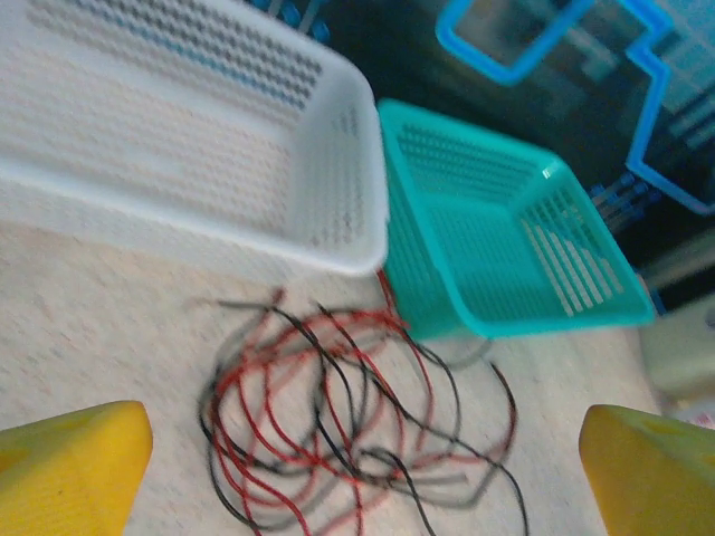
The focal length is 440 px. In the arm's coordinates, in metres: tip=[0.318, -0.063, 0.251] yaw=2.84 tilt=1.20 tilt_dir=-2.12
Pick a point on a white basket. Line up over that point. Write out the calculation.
White basket: pixel (184, 131)
Going straight down, the gripper lands at: (150, 532)
Gap right in the image ~ -0.067 m (measured in the arm's xy plane; from this camera angle, the point appears right of the landing spot)
Gap up in the image ~ 0.327 m
Image right, in the arm's axes = (cos(yaw), sin(yaw)) = (cos(2.84), sin(2.84)) = (-0.955, 0.297)
Image up, in the arm's axes = (-sin(yaw), cos(yaw)) = (-0.297, -0.955)
Move = gap right * image right + gap up * image up = -0.067 * (-0.955, 0.297) + 0.327 * (-0.297, -0.955) = (-0.033, -0.332) m
Target = tip + move = (0.318, -0.063) + (-0.033, -0.332) = (0.285, -0.395) m
Distance to move = sqrt((-0.033)**2 + (-0.332)**2) = 0.334 m
Already lined up (within 0.02 m)? 0.334 >= 0.02, so no
